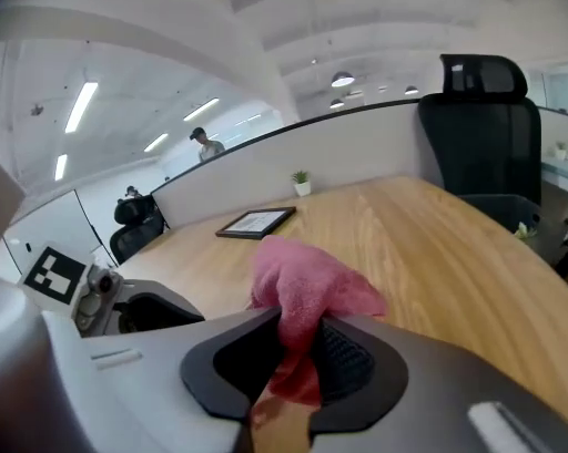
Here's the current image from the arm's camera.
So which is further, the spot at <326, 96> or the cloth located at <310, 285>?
the spot at <326, 96>

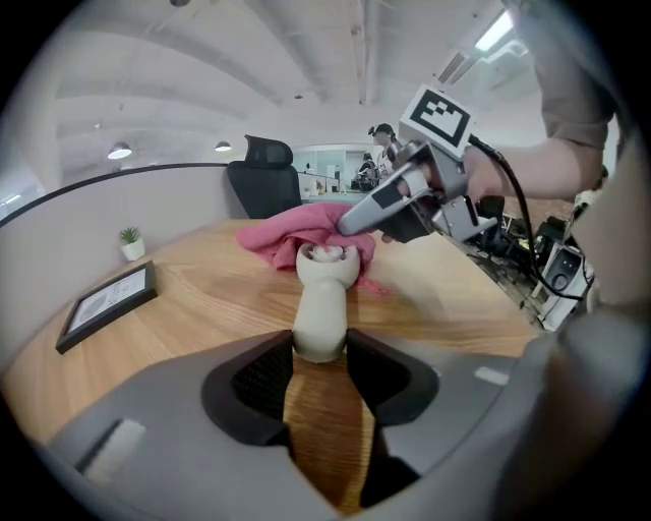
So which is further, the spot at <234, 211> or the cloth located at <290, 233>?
the spot at <234, 211>

